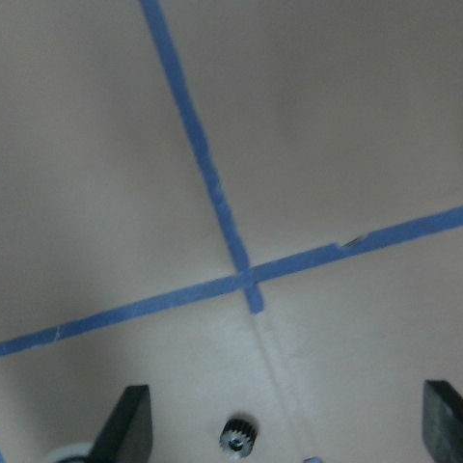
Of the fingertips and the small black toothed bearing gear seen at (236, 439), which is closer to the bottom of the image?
The small black toothed bearing gear seen at (236, 439) is nearer the bottom of the image than the fingertips.
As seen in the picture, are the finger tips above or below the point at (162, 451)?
In the picture, the finger tips are above the point at (162, 451).
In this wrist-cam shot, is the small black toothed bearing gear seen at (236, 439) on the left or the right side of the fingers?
Pretty sure it's left.
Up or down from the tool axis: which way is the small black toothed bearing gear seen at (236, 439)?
The gripper should go down.
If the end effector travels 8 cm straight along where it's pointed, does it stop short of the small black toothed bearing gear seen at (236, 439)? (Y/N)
Y
